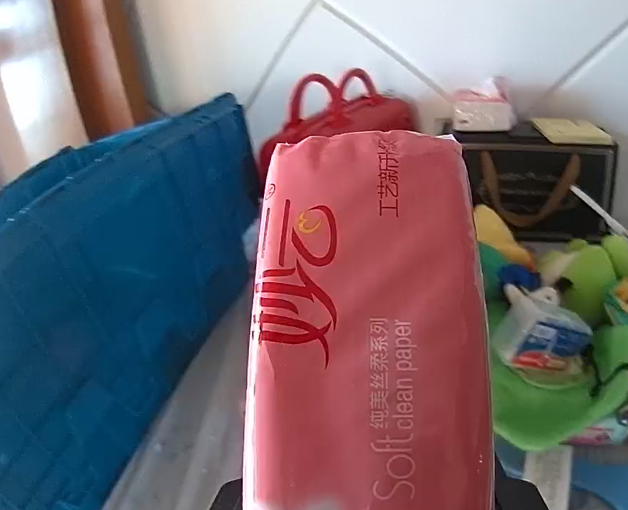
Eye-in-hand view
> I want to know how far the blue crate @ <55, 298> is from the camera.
32.1 cm
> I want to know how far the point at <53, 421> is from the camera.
30.7 cm
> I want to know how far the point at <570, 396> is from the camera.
31.0 cm
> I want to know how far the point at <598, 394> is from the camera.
29.9 cm
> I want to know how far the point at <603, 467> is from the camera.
29.4 cm
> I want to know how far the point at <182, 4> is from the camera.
80.0 cm
